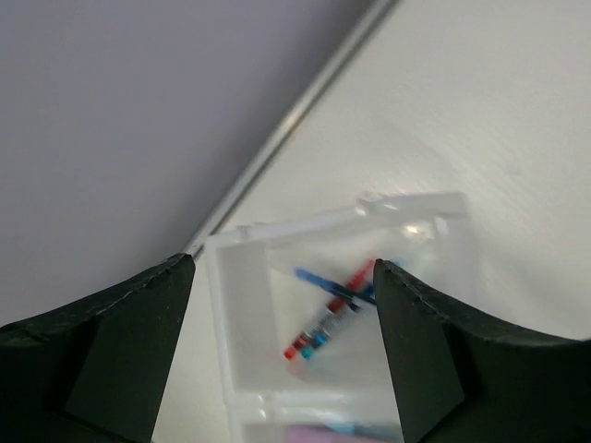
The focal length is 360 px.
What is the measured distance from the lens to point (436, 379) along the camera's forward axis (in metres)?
0.083

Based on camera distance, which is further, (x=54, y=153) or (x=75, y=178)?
(x=75, y=178)

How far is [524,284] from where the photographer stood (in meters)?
0.253

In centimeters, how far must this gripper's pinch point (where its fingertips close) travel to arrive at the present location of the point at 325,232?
9.4

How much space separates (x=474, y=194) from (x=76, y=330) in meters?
0.268

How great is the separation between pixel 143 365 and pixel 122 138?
0.202m

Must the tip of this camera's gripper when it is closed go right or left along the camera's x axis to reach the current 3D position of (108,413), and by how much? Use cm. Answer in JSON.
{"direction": "left", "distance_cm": 3.9}

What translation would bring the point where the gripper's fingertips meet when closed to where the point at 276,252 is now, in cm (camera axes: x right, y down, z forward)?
(-1.1, 0.8, 17.3)

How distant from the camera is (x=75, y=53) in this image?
7.88 inches

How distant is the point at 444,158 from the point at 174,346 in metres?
0.236

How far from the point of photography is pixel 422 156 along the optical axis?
284 mm

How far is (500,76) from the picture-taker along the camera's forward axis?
0.873 feet

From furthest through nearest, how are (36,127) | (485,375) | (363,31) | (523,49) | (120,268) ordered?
(120,268) → (363,31) → (523,49) → (36,127) → (485,375)

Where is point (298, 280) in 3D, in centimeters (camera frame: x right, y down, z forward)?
(0.3, 4.8, 31.5)

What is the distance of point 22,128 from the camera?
0.207m

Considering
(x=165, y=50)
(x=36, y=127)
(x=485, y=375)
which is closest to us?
(x=485, y=375)

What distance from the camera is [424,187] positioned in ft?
0.924

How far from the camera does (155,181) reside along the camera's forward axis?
311 millimetres

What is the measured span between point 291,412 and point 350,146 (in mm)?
207

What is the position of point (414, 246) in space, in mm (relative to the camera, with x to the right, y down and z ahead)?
(92, 17, 280)

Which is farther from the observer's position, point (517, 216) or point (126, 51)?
point (517, 216)

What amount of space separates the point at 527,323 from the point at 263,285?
20.2cm

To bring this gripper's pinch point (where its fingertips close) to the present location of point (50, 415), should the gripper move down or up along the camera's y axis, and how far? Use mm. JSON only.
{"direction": "down", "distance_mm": 19}

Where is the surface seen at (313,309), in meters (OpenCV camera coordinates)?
(0.015, 0.072, 0.308)

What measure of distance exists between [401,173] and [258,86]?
0.146 m

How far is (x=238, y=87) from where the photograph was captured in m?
0.307

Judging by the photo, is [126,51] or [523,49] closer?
[126,51]
